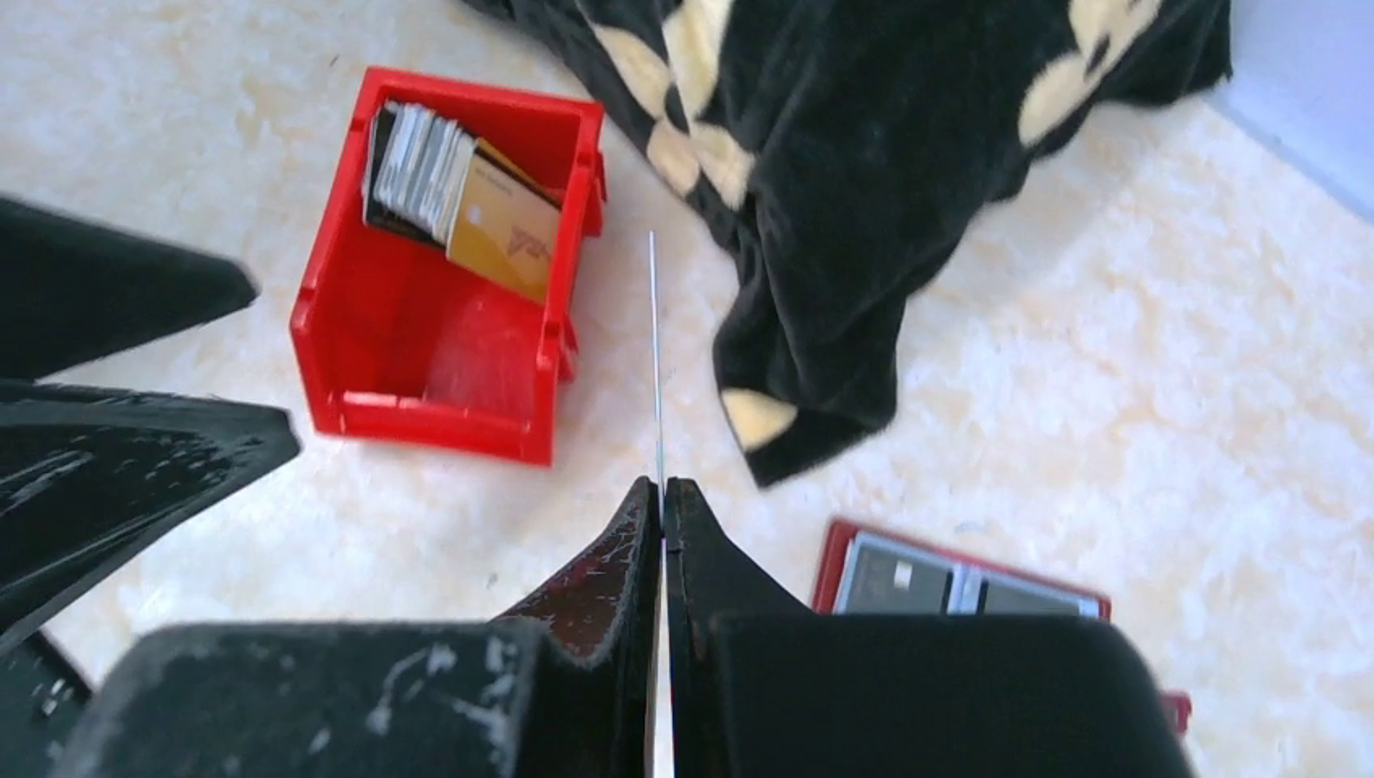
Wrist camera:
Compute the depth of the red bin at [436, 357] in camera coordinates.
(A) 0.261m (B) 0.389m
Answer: B
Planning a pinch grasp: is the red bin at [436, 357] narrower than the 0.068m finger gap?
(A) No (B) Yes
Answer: A
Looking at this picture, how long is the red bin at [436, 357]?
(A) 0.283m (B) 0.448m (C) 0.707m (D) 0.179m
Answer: D
